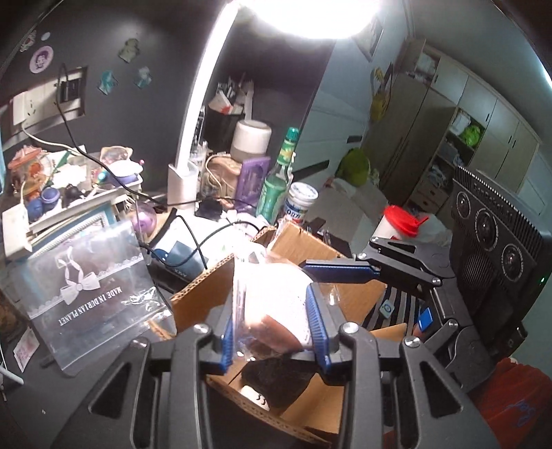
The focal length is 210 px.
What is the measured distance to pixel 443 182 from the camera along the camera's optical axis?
6.386 feet

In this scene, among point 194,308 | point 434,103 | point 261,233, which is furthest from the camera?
point 434,103

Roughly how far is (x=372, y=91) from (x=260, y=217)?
5.836 ft

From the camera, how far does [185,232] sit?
12.50 inches

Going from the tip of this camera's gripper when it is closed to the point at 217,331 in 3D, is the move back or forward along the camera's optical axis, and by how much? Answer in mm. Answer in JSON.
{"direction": "back", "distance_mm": 50}

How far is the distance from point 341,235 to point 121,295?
2.803ft

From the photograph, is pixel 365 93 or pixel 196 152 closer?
pixel 196 152

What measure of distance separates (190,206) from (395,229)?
0.41 m

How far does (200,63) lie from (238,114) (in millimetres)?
253

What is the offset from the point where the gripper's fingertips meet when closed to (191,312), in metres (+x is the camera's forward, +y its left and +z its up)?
(0.039, 0.074, -0.035)

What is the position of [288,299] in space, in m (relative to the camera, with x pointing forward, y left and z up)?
(0.111, -0.007, -0.036)

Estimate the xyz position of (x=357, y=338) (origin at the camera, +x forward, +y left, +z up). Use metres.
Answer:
(0.071, -0.032, -0.041)

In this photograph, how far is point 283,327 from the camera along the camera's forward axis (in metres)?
0.10

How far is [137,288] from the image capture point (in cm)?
26.6

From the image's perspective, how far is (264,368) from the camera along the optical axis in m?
0.22

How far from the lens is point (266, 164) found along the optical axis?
0.51 meters

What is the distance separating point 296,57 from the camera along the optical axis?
14.77 inches

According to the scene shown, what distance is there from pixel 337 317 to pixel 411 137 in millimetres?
2676

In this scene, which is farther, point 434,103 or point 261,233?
point 434,103

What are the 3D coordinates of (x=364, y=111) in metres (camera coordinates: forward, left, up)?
(1.434, -0.743, 1.012)

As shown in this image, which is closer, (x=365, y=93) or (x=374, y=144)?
(x=365, y=93)

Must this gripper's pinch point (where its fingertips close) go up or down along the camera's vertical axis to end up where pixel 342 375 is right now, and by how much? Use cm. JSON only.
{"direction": "down", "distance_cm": 2.2}

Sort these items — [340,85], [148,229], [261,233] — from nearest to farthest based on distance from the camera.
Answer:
[261,233], [148,229], [340,85]

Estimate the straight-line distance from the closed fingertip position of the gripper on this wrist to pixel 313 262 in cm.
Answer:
3.8

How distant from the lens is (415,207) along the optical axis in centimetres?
224.2

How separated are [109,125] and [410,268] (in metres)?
0.52

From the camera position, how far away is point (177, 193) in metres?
0.37
